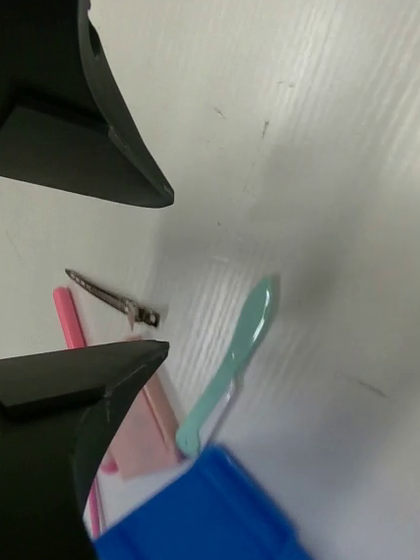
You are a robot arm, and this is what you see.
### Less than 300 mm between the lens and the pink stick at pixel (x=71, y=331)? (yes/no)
Yes

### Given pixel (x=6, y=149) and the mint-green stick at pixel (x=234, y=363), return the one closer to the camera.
pixel (x=6, y=149)

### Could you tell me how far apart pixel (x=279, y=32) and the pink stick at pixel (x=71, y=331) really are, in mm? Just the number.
201

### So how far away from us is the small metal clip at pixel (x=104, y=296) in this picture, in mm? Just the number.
232

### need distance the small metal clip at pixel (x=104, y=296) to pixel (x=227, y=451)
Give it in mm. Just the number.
112

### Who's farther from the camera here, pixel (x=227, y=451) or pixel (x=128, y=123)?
pixel (x=227, y=451)

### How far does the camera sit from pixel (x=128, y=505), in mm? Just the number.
241

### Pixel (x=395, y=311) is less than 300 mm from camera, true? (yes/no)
Yes

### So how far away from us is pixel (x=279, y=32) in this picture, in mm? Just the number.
156

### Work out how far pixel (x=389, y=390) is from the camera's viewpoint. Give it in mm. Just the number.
144

